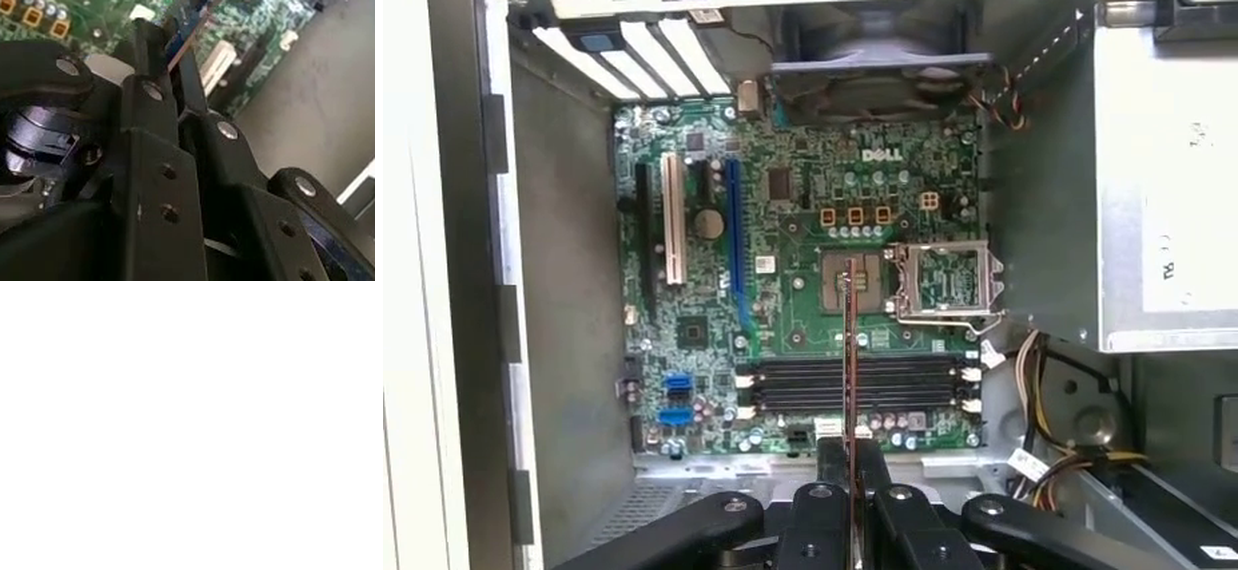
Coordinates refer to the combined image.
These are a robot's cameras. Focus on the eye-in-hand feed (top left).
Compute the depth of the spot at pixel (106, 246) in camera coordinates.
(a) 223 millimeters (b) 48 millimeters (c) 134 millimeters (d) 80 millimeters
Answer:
d
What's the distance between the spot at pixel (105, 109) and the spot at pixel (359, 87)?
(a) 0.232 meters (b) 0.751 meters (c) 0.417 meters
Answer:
a
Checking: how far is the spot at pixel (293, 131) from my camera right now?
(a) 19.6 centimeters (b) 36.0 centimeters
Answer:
b
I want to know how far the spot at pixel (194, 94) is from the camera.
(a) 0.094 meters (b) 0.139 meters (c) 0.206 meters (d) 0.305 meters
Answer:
b
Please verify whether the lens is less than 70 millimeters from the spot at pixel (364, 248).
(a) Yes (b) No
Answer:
b
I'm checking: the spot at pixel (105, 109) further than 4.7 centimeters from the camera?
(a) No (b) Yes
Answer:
b
